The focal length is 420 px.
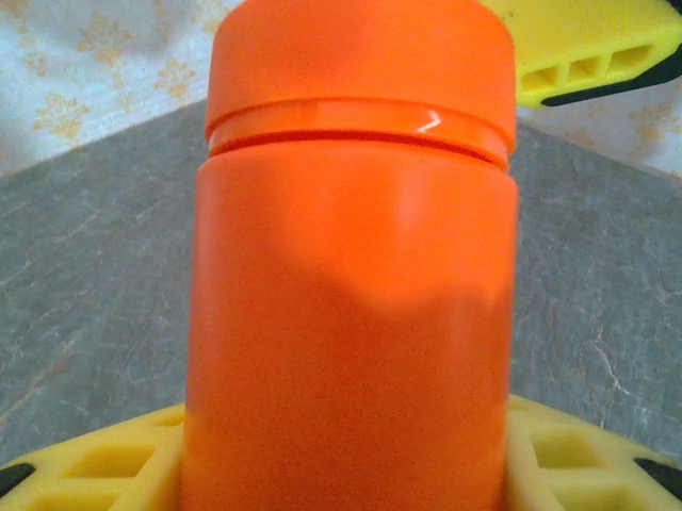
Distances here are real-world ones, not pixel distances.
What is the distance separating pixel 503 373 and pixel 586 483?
17 mm

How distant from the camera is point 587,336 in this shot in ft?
1.097

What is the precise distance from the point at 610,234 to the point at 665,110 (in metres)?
0.228

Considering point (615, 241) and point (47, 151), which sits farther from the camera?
point (47, 151)

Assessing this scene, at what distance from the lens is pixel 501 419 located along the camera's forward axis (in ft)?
0.209

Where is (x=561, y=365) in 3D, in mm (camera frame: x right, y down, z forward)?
(170, 83, 315)

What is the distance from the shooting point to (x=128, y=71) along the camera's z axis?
483 millimetres

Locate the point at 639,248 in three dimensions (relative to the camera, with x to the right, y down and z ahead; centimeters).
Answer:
(30.3, -0.8, 41.4)

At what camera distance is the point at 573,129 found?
59.7 cm

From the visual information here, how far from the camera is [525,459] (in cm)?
6.1

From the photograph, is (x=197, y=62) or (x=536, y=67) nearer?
(x=536, y=67)

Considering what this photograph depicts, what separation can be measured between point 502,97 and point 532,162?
0.510 meters

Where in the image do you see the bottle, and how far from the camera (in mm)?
(352,267), 53 mm

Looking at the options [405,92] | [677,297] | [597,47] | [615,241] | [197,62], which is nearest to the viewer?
[405,92]

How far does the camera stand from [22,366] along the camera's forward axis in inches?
11.30

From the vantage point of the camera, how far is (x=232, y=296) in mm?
58

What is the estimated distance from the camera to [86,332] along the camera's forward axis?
12.17 inches

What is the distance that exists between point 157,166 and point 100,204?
78mm
